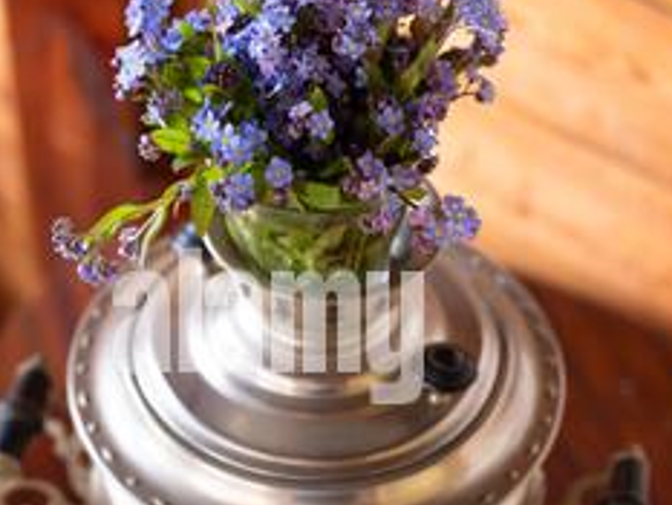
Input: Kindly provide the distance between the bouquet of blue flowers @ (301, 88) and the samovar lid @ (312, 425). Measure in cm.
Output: around 16.2 centimeters
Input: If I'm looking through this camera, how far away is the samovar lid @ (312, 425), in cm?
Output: around 93.9 centimeters
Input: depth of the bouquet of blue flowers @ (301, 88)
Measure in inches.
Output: around 32.7 inches
